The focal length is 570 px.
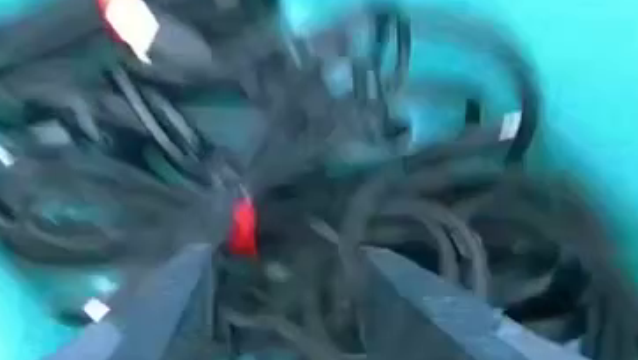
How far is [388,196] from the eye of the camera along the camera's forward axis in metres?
0.19

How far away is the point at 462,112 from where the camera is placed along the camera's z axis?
200 mm

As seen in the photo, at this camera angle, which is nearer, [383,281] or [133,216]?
[383,281]

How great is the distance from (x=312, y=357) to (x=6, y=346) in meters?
0.09

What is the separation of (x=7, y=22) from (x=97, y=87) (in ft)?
0.15

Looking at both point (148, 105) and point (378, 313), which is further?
point (148, 105)

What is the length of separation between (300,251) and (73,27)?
0.372 ft

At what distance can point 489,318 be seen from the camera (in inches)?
3.12

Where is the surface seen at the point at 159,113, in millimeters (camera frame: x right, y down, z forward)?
(-55, -23, 191)

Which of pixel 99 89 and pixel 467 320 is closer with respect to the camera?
pixel 467 320

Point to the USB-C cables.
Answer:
(258, 147)

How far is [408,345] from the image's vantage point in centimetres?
8.4

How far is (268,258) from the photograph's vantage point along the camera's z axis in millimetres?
183

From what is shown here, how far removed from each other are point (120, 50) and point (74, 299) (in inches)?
3.51

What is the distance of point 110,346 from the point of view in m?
0.06

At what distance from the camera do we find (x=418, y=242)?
0.18m

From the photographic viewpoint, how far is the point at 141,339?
65mm

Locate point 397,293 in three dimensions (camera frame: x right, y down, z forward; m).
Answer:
(0.011, 0.017, 0.087)
